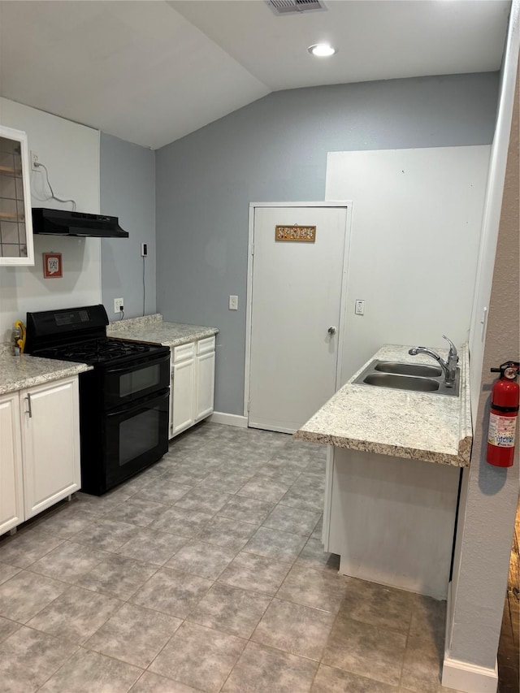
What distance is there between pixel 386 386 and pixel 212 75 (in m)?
2.39

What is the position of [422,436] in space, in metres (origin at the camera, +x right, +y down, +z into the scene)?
(0.64, 0.35, 2.00)

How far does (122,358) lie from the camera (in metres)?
3.14

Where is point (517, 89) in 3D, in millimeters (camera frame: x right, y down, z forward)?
(727, -726, 1447)

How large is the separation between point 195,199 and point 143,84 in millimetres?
1173

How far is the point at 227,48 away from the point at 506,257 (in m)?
2.49

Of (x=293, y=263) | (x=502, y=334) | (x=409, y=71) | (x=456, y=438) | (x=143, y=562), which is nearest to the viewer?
(x=502, y=334)

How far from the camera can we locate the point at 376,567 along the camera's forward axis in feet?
7.94

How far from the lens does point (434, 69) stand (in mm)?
3414

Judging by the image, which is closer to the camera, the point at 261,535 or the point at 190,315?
the point at 261,535

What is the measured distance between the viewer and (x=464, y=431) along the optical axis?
181 cm

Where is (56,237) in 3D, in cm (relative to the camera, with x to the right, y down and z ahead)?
(-137, -73, 345)

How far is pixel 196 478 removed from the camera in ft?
11.5

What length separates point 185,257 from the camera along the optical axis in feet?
14.7

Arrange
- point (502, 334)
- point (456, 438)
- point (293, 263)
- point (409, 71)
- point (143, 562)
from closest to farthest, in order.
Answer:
point (502, 334) < point (456, 438) < point (143, 562) < point (409, 71) < point (293, 263)

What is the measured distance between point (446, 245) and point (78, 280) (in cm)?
265

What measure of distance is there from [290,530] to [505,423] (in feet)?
5.38

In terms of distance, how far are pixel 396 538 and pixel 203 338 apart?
94.5 inches

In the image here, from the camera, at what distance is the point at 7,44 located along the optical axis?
2.56m

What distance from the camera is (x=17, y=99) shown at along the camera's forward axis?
304cm

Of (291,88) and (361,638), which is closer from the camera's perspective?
(361,638)

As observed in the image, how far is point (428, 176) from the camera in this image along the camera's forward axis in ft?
12.0

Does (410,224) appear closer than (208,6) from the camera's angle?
No
